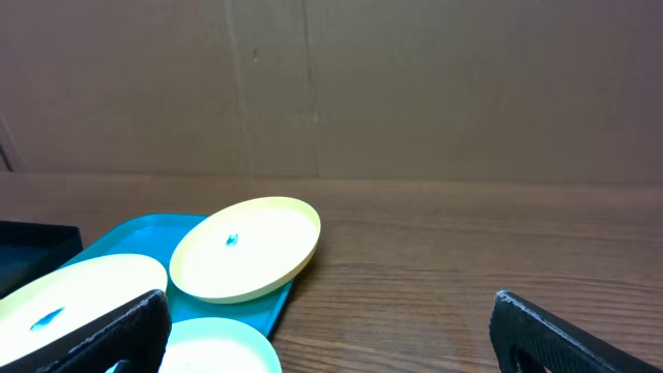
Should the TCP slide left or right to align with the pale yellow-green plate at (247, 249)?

Left

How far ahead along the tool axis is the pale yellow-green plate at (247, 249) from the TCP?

Approximately 28.6 cm

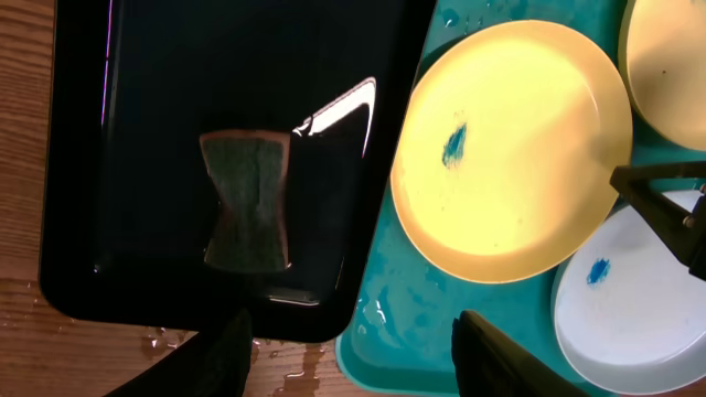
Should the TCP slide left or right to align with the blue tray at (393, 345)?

Right

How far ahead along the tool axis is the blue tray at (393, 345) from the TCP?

Approximately 14.7 cm

